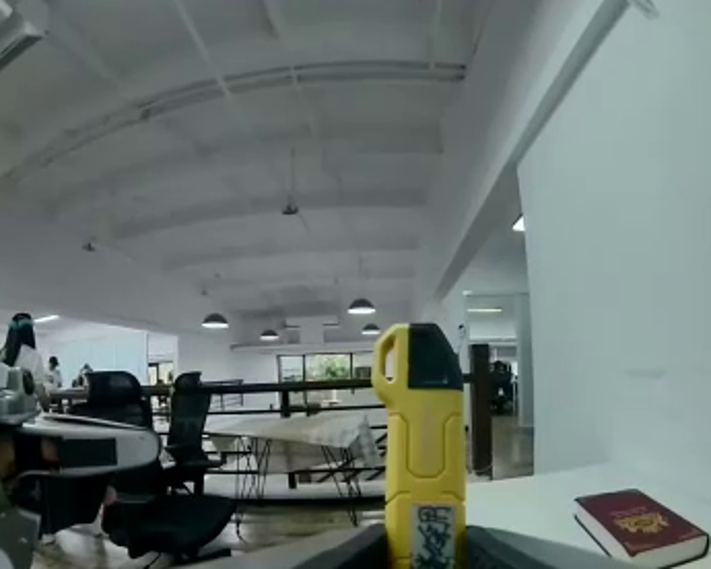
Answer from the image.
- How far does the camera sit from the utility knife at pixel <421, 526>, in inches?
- 3.3 in
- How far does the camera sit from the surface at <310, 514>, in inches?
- 79.3 in
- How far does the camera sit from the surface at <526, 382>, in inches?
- 182.3 in
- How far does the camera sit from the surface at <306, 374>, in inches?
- 229.2 in
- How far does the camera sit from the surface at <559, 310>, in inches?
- 42.5 in
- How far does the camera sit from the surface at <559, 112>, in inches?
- 43.8 in
